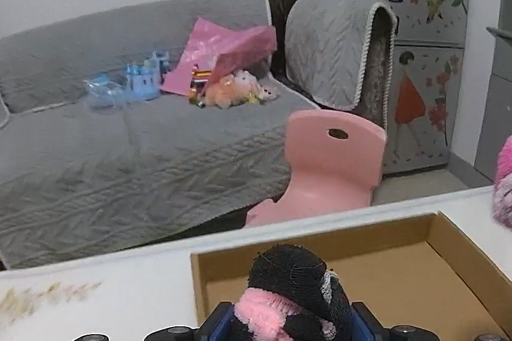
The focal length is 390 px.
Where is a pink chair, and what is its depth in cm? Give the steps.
Pixel: (327, 171)
Opposite edges: (289, 166), (371, 201)
Size in pixels = √((371 − 289)² + (201 − 166)²) = 89 px
Physical size ≈ 23.4 cm
Depth = focal length × physical size / size in pixels = 390 × 23.4 / 89 = 102.5 cm
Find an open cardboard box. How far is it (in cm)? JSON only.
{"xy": [401, 281], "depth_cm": 44.9}
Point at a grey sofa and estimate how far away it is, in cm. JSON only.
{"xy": [112, 150], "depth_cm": 99.7}
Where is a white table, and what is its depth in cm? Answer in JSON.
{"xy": [86, 312], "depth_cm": 40.2}
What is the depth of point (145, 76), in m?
1.260
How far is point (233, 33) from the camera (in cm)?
134.5
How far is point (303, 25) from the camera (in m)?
1.220
